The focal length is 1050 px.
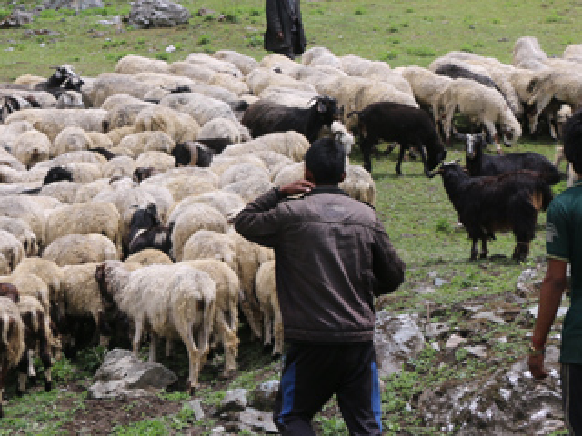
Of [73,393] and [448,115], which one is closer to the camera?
[73,393]

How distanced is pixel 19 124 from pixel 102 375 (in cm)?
700

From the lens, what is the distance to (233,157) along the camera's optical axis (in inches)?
495

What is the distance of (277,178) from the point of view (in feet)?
38.4

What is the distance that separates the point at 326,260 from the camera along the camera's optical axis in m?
5.68

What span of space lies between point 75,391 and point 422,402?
9.07 ft

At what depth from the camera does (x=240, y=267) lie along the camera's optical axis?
9.14 meters

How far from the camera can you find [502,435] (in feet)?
22.6

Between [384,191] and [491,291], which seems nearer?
[491,291]

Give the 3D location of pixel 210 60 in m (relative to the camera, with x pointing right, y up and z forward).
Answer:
(-1.39, 2.70, 17.85)

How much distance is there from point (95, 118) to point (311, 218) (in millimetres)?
9615

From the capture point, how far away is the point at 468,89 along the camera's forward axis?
49.8 feet

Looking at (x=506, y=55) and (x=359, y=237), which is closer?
(x=359, y=237)

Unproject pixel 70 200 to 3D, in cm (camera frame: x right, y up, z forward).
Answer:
(-246, 19, 1156)

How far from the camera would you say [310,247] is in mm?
5711

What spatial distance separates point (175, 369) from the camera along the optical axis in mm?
8721

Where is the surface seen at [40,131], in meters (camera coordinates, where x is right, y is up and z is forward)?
(-3.51, 1.21, 14.53)

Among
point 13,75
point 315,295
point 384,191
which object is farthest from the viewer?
point 13,75

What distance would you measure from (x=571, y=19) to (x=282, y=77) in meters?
8.98

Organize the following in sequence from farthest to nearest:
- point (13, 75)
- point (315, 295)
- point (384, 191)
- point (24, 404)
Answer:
point (13, 75)
point (384, 191)
point (24, 404)
point (315, 295)

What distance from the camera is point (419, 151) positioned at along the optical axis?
48.2 ft

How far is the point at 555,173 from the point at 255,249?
4001mm

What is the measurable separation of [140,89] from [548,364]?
34.0ft
